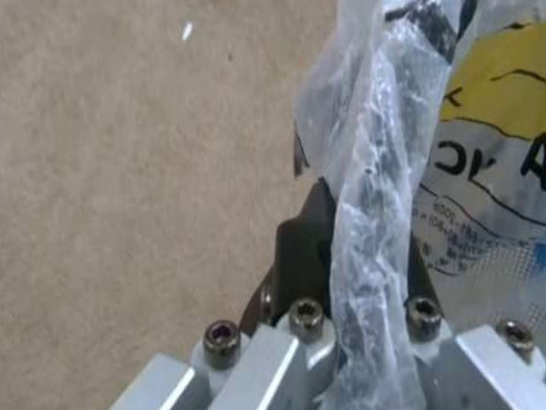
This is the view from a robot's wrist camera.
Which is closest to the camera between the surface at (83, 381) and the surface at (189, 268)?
surface at (83, 381)
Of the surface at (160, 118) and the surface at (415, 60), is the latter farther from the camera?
nope
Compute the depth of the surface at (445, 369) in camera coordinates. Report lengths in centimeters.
8.8
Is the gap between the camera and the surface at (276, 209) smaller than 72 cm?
yep
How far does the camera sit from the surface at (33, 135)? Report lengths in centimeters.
49.3
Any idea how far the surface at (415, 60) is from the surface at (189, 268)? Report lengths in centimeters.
39.3
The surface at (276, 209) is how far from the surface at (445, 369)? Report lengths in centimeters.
42.4
